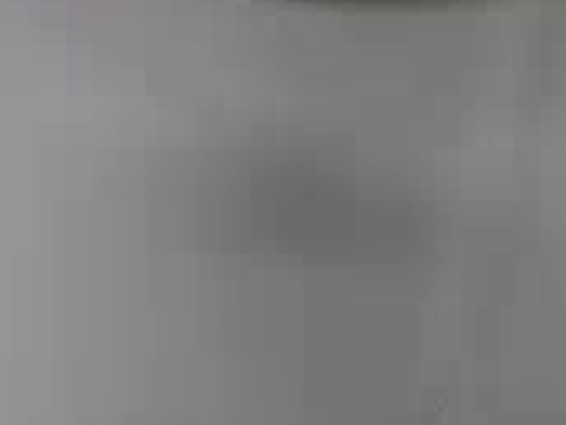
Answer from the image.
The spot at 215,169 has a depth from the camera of 24 cm.
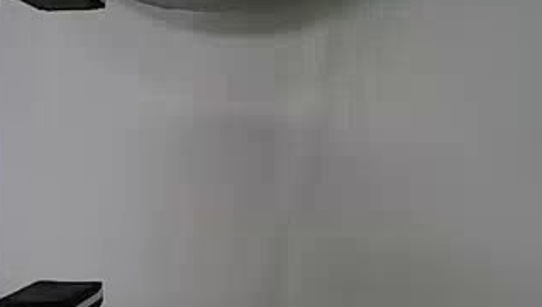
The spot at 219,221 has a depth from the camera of 26 cm.
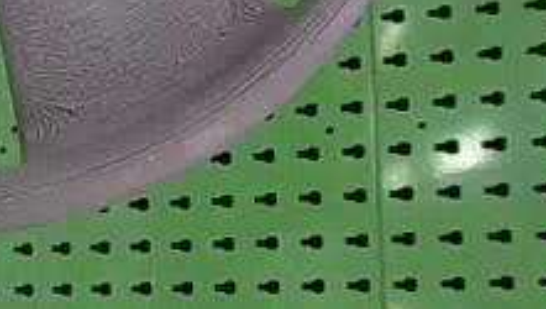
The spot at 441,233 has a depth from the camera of 60 cm.
